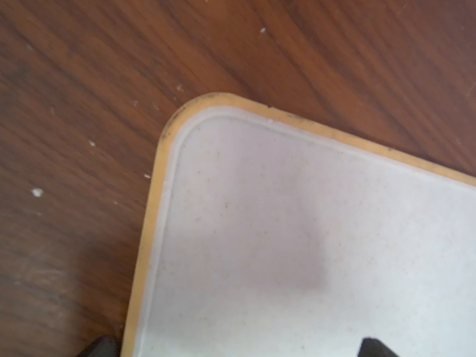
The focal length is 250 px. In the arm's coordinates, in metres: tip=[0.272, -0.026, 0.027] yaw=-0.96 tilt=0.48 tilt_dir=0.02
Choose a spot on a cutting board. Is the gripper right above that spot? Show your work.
Cutting board: at (315, 241)
Spot straight below the gripper: (229, 321)
Gap right in the image ≈ 0.041 m
Gap up in the image ≈ 0.030 m
Image right, in the arm's axes = (cos(yaw), sin(yaw)) = (cos(-0.96), sin(-0.96)) = (0.574, -0.819)
Image up, in the arm's axes = (-sin(yaw), cos(yaw)) = (0.819, 0.574)
Move = gap right × image right + gap up × image up = 0.041 × (0.574, -0.819) + 0.030 × (0.819, 0.574) = (0.048, -0.016) m
New position = tip + move = (0.272, -0.026) + (0.048, -0.016) = (0.320, -0.042) m
Distance to move = √(0.048² + (-0.016)²) = 0.051 m
Lined up (within 0.02 m)? 0.051 ≥ 0.02, so no
